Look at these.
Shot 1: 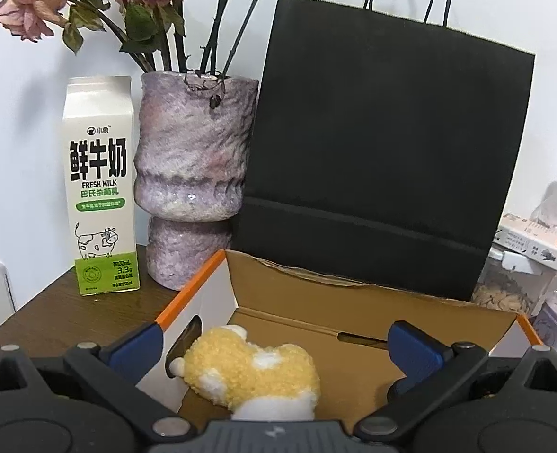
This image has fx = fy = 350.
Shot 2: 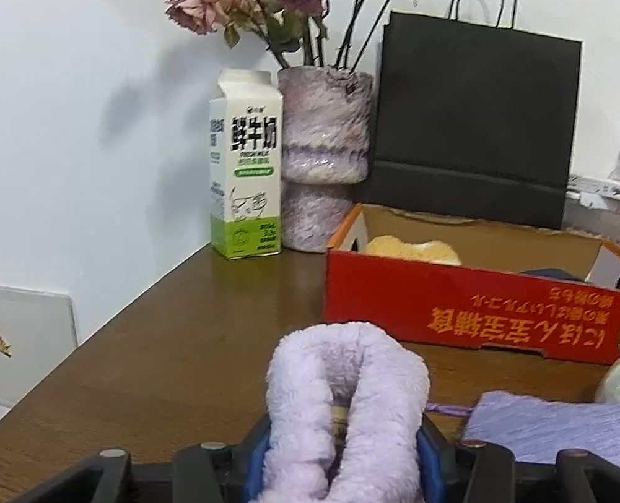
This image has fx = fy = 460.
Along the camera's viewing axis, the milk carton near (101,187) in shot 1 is 31.6 cm out.
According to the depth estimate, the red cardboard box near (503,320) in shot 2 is 34.2 cm from the camera.
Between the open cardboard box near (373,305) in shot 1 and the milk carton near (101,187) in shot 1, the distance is 29.4 cm.
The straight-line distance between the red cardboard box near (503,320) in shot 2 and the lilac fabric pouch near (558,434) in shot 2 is 16.5 cm.
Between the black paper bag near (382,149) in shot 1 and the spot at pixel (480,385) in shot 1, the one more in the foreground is the spot at pixel (480,385) in shot 1.
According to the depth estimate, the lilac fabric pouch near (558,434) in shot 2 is 18.4 cm from the camera.
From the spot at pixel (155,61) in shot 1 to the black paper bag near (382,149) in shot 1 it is 24.0 cm.
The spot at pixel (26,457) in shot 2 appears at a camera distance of 20.8 cm.
